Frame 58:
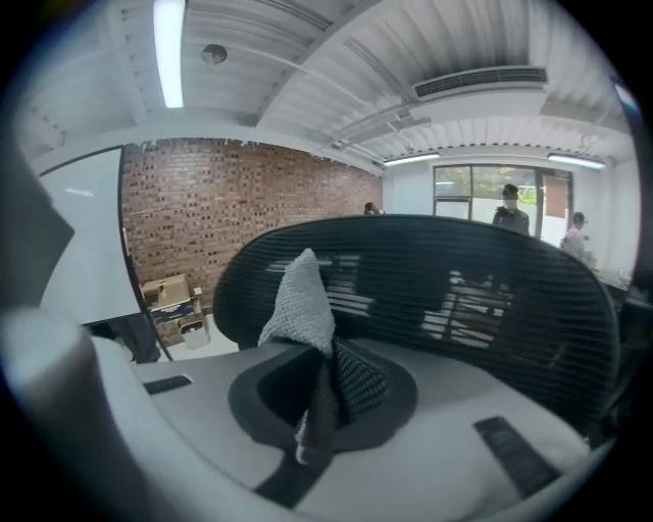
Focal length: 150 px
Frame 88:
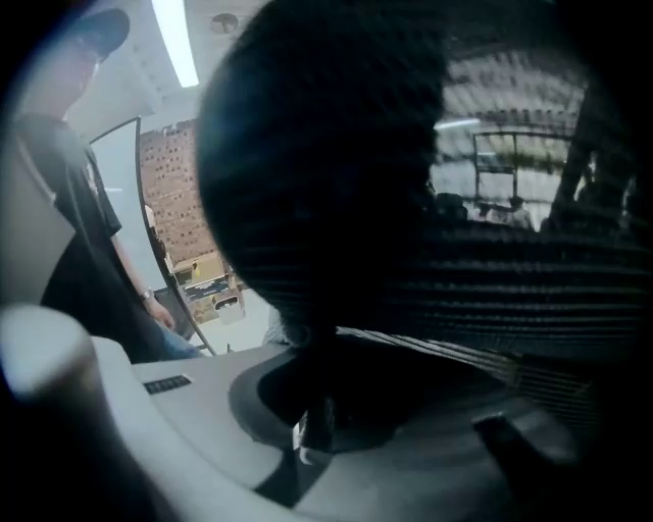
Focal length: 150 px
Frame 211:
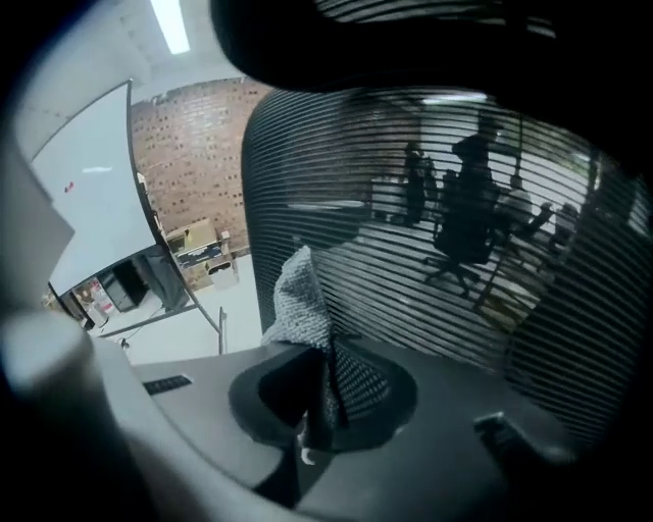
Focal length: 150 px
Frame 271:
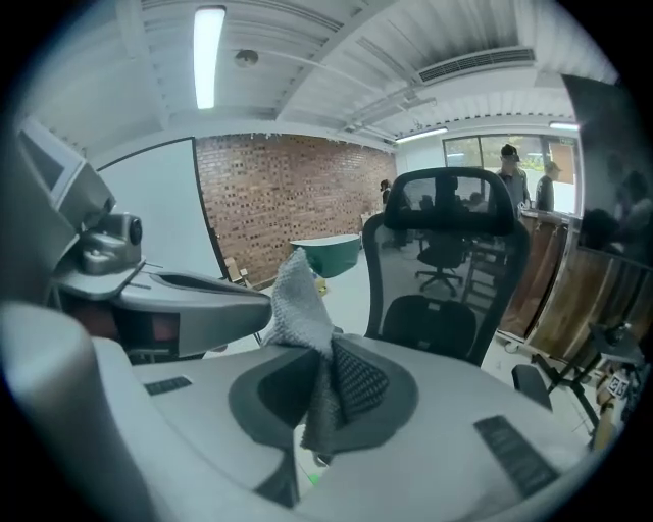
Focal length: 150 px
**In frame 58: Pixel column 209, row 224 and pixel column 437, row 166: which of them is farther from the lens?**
Pixel column 437, row 166.

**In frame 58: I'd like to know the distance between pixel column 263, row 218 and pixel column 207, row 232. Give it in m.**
About 0.80 metres.

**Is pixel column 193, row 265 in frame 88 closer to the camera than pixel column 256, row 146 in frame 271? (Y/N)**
Y.

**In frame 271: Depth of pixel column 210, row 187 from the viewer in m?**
About 1.62 metres.

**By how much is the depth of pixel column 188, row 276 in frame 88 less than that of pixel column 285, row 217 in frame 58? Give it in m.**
1.06 metres.

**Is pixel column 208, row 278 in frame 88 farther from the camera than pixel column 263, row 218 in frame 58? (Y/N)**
N.

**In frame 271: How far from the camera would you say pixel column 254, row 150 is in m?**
About 1.83 metres.

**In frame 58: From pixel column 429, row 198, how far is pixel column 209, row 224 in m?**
About 4.44 metres.

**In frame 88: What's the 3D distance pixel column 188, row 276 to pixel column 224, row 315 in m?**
About 0.58 metres.

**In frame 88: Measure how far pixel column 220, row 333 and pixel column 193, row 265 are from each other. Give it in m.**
About 0.77 metres.

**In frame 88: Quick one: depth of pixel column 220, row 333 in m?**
About 1.30 metres.

